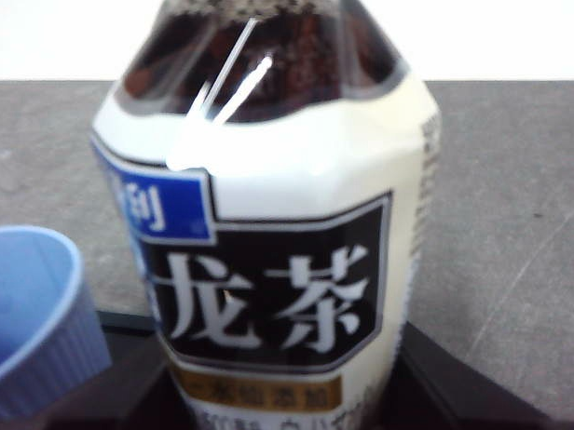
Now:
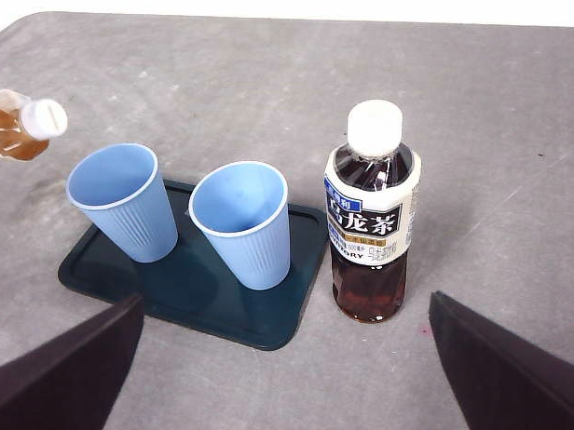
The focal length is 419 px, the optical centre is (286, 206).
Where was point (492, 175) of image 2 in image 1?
[479, 248]
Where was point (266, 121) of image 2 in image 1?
hidden
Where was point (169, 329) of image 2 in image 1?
out of view
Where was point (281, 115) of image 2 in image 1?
hidden
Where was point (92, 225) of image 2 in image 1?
out of view
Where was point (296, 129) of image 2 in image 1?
hidden
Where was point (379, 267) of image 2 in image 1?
out of view
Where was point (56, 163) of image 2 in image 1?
out of view
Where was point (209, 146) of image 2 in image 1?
hidden
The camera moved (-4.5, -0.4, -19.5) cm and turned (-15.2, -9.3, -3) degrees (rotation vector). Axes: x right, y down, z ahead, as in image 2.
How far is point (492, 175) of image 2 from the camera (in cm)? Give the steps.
Match in image 1: (479, 248)
Lens distortion: small
Corrected for the turn = (479, 248) rotated by (15.2, 9.3, 3) degrees = (571, 148)
Disparity in x = 571 - 492 = 79 px
Pixels from centre = 571 - 286 = 285 px
Depth = (focal length * move right - pixels from centre * move ahead) / disparity = (419 * (-4.5) - 285 * (-19.5)) / 79 = (-1885.5 - (-5557.5)) / 79 = 3672 / 79 = 46.5 cm
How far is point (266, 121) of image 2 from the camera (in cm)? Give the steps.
Match in image 1: hidden, so can't triangulate
Depth by eye ≈ 57.5 cm
